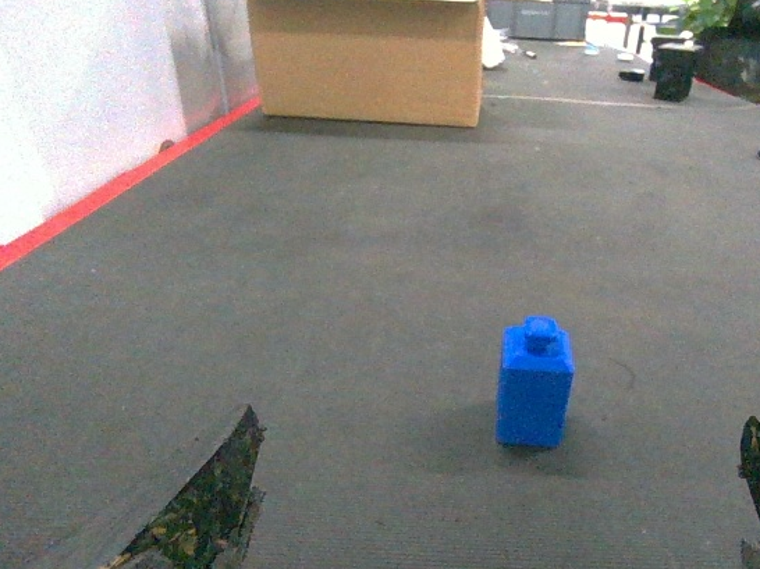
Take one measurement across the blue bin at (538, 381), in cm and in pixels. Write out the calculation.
True span ~ 4.6 cm
Edge pixels: (500, 378), (571, 385)
Apparent span = sqrt((571 - 500)**2 + (385 - 378)**2) = 71 px
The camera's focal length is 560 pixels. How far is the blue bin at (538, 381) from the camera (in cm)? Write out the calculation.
Depth = focal length * true span / apparent span = 560 * 4.6 / 71 = 36.3 cm
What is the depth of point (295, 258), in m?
0.64
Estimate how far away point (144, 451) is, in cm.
38.3
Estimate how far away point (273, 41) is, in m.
1.11
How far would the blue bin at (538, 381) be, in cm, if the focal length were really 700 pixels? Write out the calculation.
Depth = focal length * true span / apparent span = 700 * 4.6 / 71 = 45.4 cm
